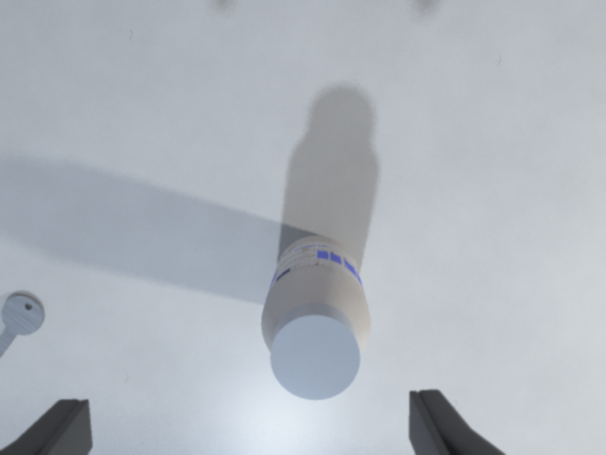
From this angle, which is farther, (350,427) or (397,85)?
(350,427)

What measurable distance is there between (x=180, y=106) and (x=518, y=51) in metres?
0.166

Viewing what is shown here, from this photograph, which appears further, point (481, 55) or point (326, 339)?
point (481, 55)

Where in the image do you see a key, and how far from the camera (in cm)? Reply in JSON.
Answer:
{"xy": [20, 318], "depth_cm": 29.0}

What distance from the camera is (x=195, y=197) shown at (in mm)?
278

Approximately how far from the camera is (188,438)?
0.990 ft

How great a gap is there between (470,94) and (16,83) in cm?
22.4

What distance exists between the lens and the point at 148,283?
11.30 inches

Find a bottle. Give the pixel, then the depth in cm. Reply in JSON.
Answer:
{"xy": [315, 318], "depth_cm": 17.9}

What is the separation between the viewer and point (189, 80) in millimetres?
268

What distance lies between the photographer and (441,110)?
0.267 meters

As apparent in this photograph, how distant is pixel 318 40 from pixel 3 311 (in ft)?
0.706

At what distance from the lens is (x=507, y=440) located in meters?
0.296

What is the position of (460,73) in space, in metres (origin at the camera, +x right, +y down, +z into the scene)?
(0.076, -0.074, 0.264)

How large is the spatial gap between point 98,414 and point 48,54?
0.627 ft

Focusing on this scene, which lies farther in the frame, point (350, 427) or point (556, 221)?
point (350, 427)

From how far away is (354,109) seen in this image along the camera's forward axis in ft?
0.880

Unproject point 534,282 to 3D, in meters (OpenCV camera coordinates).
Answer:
(0.119, 0.028, 0.280)

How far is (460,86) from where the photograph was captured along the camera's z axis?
0.265 meters
